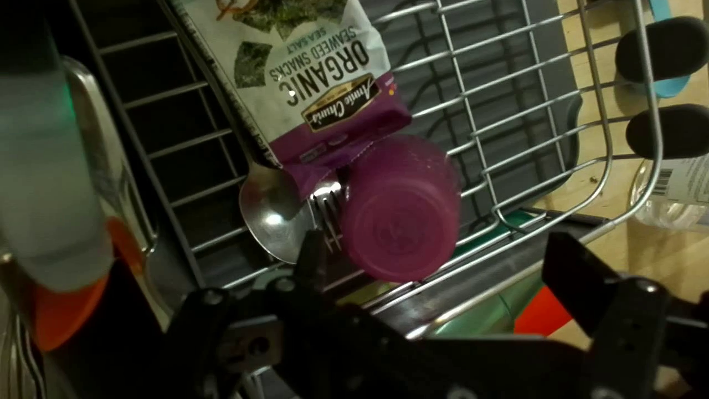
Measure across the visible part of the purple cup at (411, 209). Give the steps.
Actual size ≈ 5.6 cm
Edge pixels: (345, 204), (459, 213)
Apparent size = sqrt((459 - 345)^2 + (213 - 204)^2) = 114 px
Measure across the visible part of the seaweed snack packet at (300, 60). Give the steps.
Actual size ≈ 8.4 cm
Edge pixels: (232, 102), (368, 19)
Apparent size = sqrt((368 - 232)^2 + (102 - 19)^2) = 159 px
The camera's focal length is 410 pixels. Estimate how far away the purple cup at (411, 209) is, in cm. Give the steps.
Depth = focal length * actual size / apparent size = 410 * 5.6 / 114 = 20.1 cm
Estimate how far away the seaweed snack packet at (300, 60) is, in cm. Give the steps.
Depth = focal length * actual size / apparent size = 410 * 8.4 / 159 = 21.7 cm
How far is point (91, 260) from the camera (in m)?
0.122
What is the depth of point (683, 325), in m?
0.110
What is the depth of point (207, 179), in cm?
25.4
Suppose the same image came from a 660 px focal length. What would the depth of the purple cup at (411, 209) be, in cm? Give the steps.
Depth = focal length * actual size / apparent size = 660 * 5.6 / 114 = 32.4 cm
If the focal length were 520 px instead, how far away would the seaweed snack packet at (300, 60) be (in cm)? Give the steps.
Depth = focal length * actual size / apparent size = 520 * 8.4 / 159 = 27.5 cm
